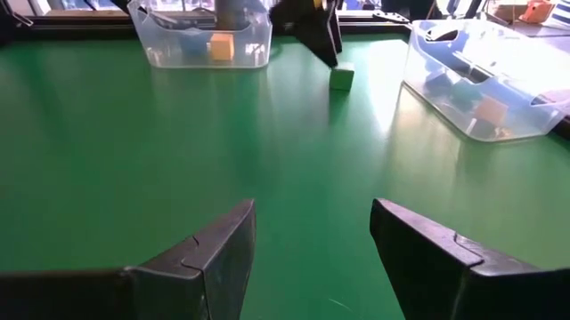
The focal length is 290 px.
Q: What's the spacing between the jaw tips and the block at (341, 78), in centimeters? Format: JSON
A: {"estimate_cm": 34.2}
